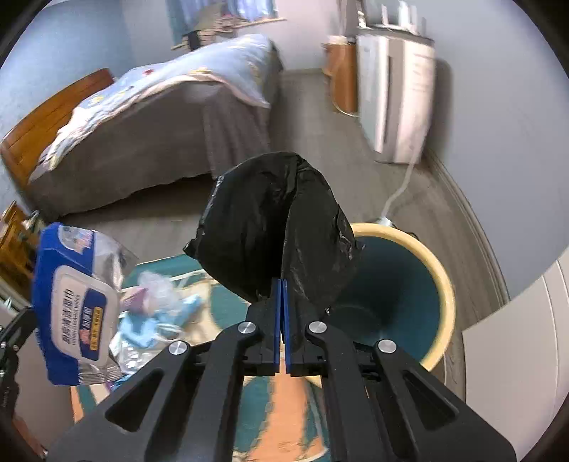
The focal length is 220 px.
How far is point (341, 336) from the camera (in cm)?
7.1
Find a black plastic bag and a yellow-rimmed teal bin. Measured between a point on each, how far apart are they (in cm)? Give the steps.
Black plastic bag: at (273, 219), depth ≈ 12.9 cm
Yellow-rimmed teal bin: at (400, 295), depth ≈ 36.5 cm
Difference across the image ≈ 26.8 cm
Depth difference = 36.5 − 12.9 = 23.6 cm
Total distance = √(difference across the image² + depth difference²) = √(26.8² + 23.6²) = 35.7 cm
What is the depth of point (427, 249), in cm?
28.9
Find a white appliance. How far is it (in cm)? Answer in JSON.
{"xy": [395, 61], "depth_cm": 52.1}
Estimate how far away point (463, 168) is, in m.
0.571
